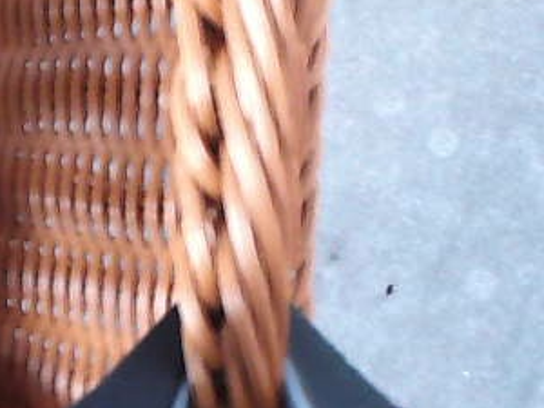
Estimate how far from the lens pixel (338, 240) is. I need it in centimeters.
32.1
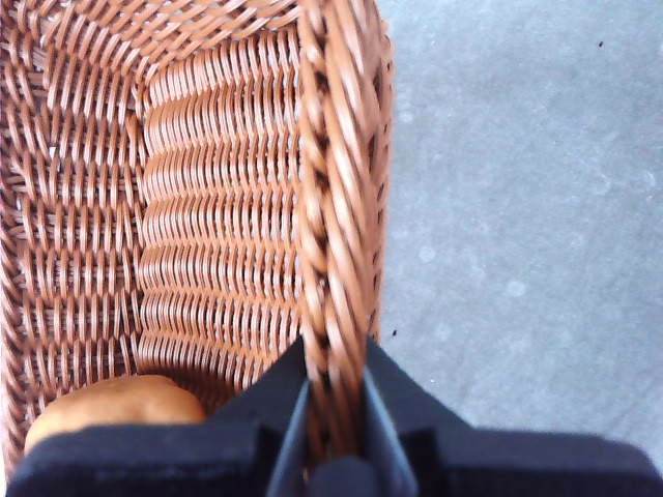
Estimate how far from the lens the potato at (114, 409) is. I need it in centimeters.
15.9
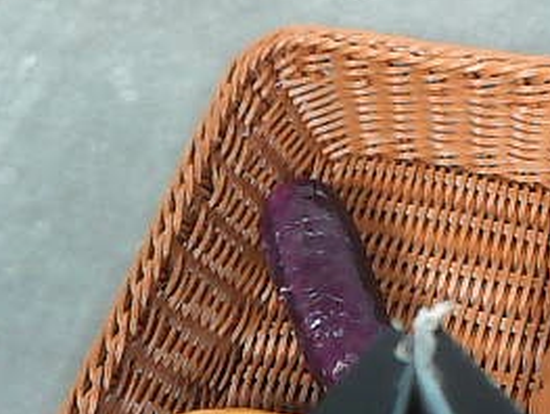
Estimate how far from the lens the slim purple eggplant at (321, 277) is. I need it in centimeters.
37.5
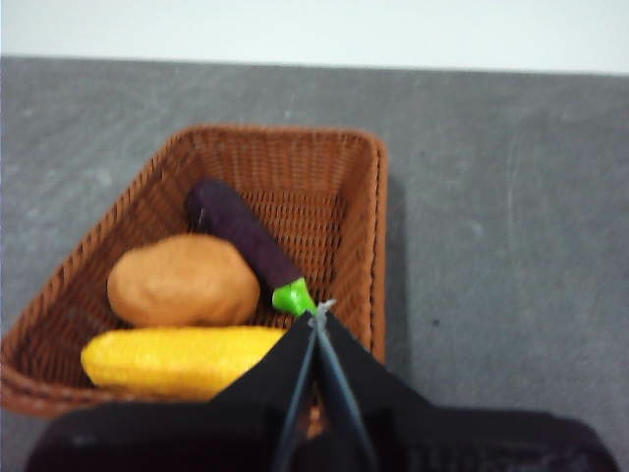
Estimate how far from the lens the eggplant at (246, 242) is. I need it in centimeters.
31.3
